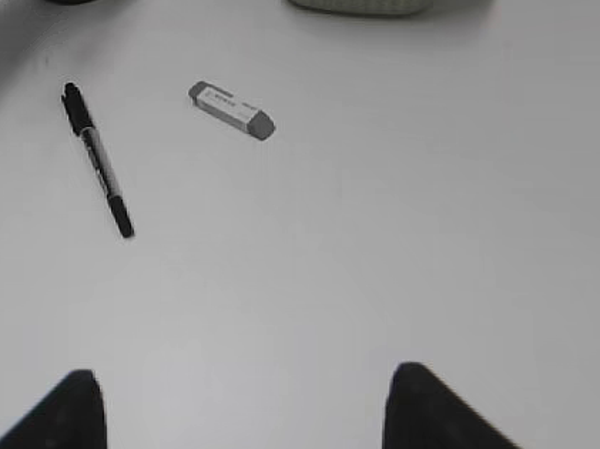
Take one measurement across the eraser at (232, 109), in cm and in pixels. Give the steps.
Physical size: about 6.5 cm
Edges: (191, 88), (273, 131)
Apparent size = sqrt((273 - 191)^2 + (131 - 88)^2) = 93 px
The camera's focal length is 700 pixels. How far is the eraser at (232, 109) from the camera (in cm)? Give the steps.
Depth = focal length * physical size / apparent size = 700 * 6.5 / 93 = 48.9 cm
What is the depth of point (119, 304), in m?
0.40
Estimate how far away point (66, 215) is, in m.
0.44
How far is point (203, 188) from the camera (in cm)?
44.1
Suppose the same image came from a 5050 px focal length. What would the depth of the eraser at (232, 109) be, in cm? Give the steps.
Depth = focal length * physical size / apparent size = 5050 * 6.5 / 93 = 353.0 cm
